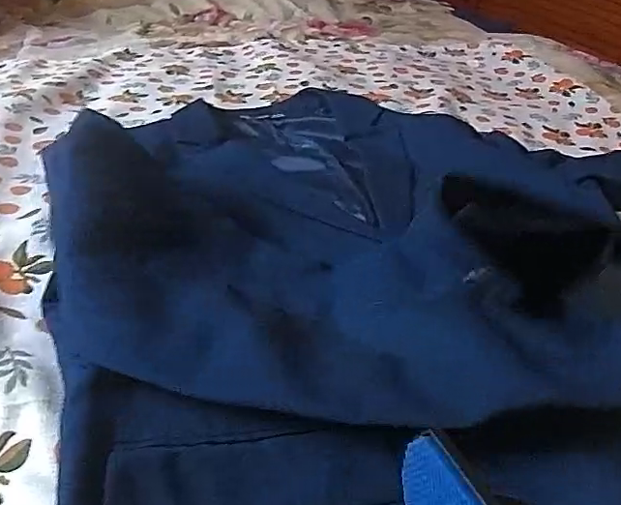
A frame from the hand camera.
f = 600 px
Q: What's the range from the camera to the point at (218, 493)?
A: ~23.7 cm
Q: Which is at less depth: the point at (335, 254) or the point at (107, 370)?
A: The point at (107, 370)
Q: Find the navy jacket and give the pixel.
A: (319, 315)
